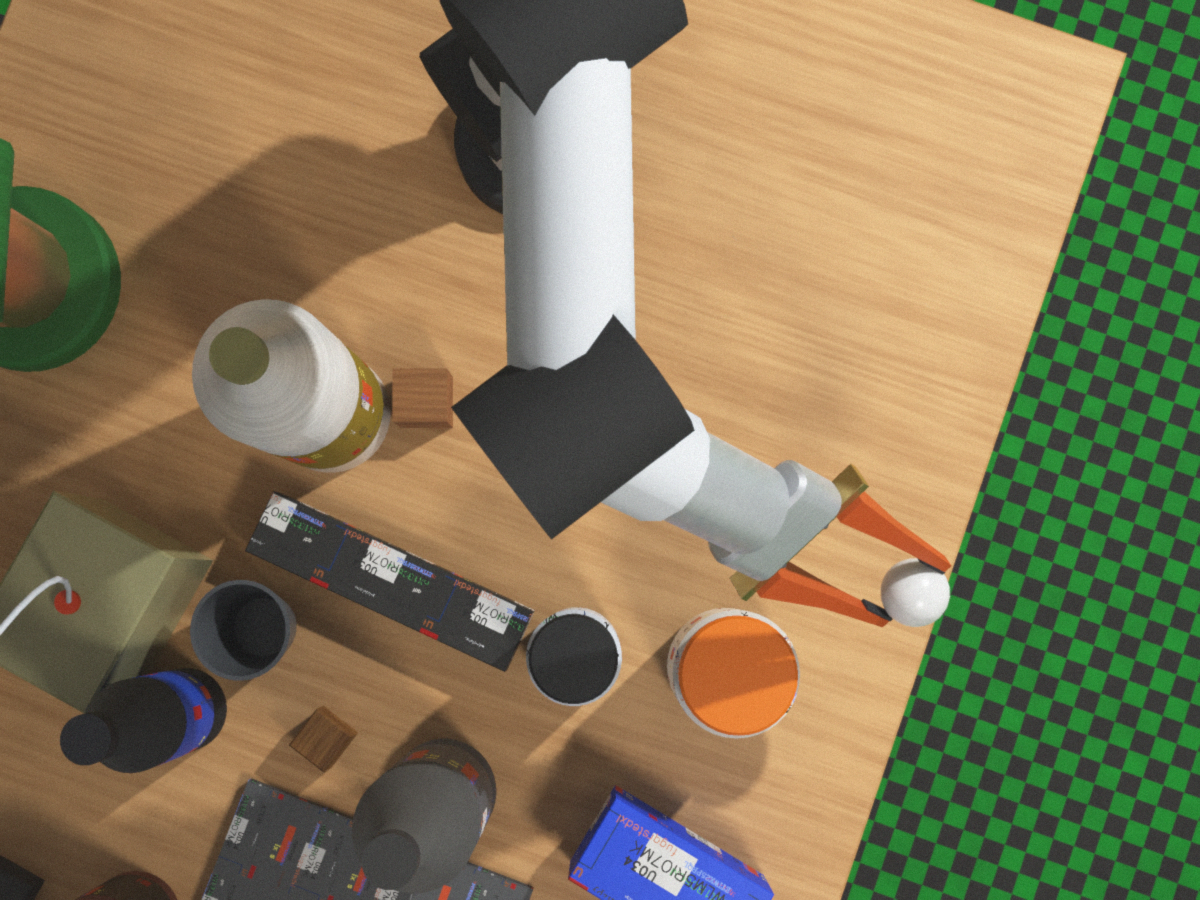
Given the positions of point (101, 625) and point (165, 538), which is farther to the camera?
point (165, 538)

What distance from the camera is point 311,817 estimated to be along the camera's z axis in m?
1.18

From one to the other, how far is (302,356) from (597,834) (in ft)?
1.28

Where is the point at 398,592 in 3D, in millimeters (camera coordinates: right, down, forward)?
(-142, 101, 1162)

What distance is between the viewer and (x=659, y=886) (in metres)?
1.11

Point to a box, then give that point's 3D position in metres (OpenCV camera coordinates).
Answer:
(390,581), at (-0.148, 0.093, 1.162)

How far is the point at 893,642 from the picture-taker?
1.19 metres

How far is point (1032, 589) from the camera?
6.356 feet

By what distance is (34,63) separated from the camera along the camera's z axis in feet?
4.04

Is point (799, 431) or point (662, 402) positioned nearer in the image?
point (662, 402)

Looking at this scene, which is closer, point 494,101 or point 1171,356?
point 494,101

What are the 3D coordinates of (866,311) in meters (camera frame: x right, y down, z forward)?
(0.197, -0.102, 1.214)

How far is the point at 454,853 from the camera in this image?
0.98 m

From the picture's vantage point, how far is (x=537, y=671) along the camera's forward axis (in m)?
1.06

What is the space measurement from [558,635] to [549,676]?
27mm

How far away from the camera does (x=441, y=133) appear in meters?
1.23

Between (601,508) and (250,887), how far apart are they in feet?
1.21

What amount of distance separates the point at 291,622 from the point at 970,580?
1.03 meters
